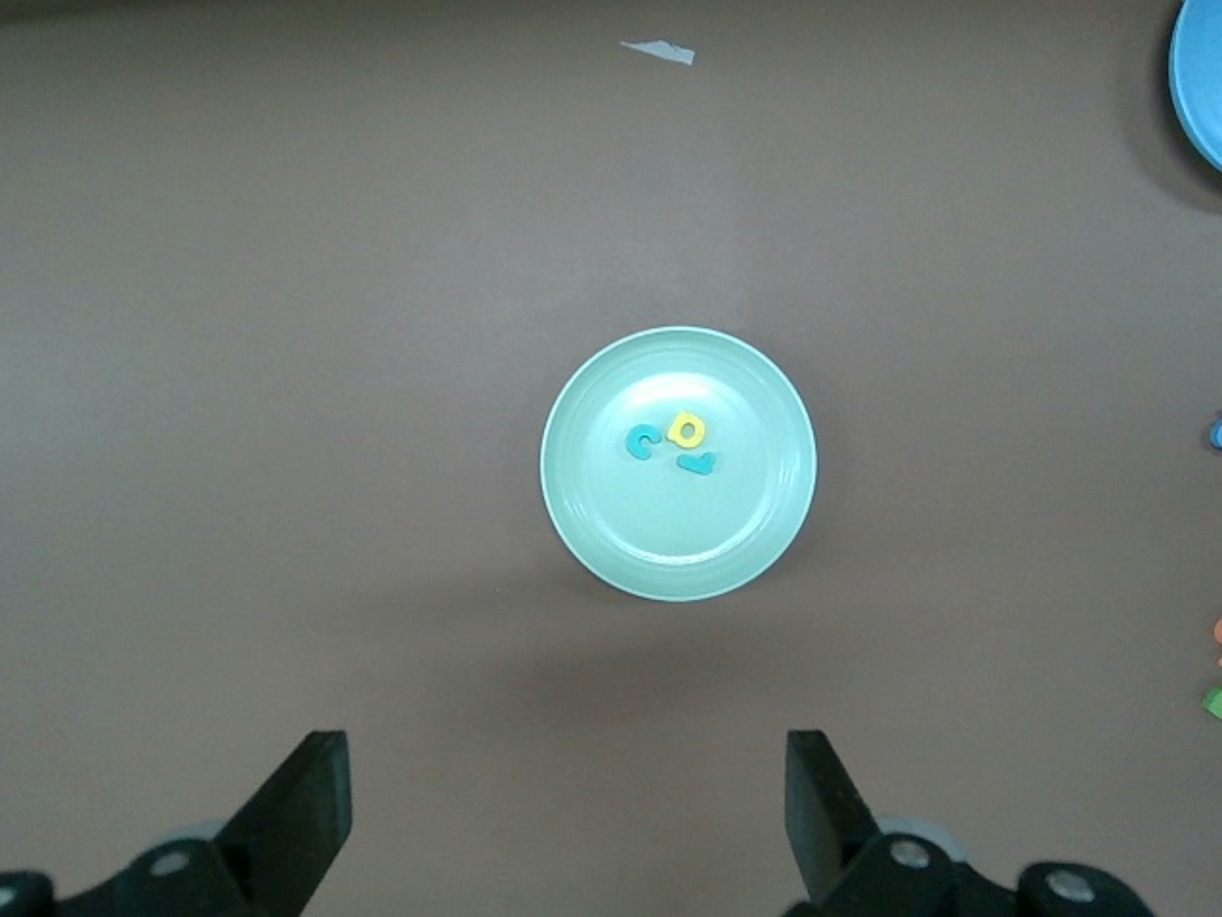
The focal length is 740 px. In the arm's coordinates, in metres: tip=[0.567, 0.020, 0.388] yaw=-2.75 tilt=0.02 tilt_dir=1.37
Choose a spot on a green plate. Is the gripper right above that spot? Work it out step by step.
Green plate: pixel (680, 459)
Spot straight below the gripper: (608, 497)
Gap right in the picture ~ 0.055 m
Gap up in the picture ~ 0.027 m
Picture right, in the arm's axes = (cos(yaw), sin(yaw)) = (cos(-2.75), sin(-2.75)) = (-0.924, -0.382)
Picture up, in the arm's axes = (-sin(yaw), cos(yaw)) = (0.382, -0.924)
Move = gap right * picture right + gap up * picture up = 0.055 * (-0.924, -0.382) + 0.027 * (0.382, -0.924) = (-0.041, -0.046) m
Target = tip + move = (0.567, 0.020) + (-0.041, -0.046) = (0.526, -0.026) m
Distance to move = sqrt((-0.041)**2 + (-0.046)**2) = 0.062 m
Lined up (within 0.02 m)? 0.062 >= 0.02, so no
